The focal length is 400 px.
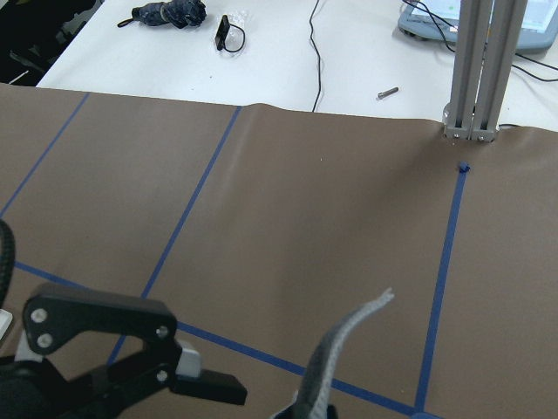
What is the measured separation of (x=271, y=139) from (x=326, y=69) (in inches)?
12.15

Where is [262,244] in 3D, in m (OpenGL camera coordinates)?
(-0.025, -0.054, -0.592)

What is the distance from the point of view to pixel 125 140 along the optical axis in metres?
0.797

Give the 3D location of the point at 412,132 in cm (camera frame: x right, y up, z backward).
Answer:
(20.4, 11.7, -61.9)

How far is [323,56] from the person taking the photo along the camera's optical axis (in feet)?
3.043

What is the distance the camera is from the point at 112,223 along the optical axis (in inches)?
27.27

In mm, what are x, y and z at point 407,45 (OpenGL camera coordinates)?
(275, 350, -869)

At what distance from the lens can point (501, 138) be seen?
1.872ft

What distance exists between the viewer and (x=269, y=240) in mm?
592

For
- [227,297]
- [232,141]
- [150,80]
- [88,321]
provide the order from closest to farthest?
[88,321] → [227,297] → [232,141] → [150,80]

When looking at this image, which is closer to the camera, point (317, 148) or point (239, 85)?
point (317, 148)

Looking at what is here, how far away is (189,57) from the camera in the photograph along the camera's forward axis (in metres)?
1.071

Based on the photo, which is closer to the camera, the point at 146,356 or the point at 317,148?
the point at 146,356

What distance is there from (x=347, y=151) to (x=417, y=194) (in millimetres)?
131

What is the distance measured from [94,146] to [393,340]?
2.203 feet

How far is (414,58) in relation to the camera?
2.767 ft

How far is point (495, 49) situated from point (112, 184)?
63.6 cm

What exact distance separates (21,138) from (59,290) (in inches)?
33.85

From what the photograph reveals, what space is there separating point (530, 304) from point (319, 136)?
1.243 feet

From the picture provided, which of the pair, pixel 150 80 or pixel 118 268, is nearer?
pixel 118 268

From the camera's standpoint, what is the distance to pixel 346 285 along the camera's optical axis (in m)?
0.527

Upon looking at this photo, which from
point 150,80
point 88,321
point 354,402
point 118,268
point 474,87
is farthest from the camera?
point 150,80

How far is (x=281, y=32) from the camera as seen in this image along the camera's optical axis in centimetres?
101.5
